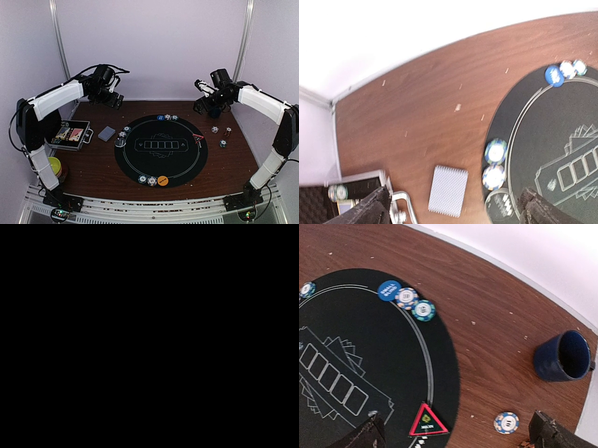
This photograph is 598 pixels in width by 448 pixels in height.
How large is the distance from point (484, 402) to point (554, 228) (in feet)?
1.144

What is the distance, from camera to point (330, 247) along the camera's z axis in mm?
358

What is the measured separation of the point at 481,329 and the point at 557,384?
8.04 inches

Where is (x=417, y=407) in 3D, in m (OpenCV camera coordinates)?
(-0.052, 0.120, 0.272)

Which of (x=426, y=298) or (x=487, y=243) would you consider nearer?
(x=426, y=298)

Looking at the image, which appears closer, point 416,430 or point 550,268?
point 416,430

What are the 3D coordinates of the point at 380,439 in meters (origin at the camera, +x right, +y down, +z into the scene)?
(-0.041, 0.062, 0.085)

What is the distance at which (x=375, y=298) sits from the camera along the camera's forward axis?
1.057ft

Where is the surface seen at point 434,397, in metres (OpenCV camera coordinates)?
(-0.025, 0.104, 0.280)

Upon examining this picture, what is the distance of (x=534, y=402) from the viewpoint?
0.291 metres

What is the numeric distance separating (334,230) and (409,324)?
410 mm

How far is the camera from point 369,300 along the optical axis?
0.320m

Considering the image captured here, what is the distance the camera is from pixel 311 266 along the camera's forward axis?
1.105 ft

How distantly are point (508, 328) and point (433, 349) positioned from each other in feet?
0.502

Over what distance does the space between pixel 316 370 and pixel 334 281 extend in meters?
0.198

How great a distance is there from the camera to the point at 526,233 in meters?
0.284

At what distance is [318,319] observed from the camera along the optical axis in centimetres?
29.7

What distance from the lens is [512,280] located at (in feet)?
1.215

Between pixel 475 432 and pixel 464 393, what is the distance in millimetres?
74

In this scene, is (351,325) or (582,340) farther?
(351,325)

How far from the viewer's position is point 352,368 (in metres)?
0.279
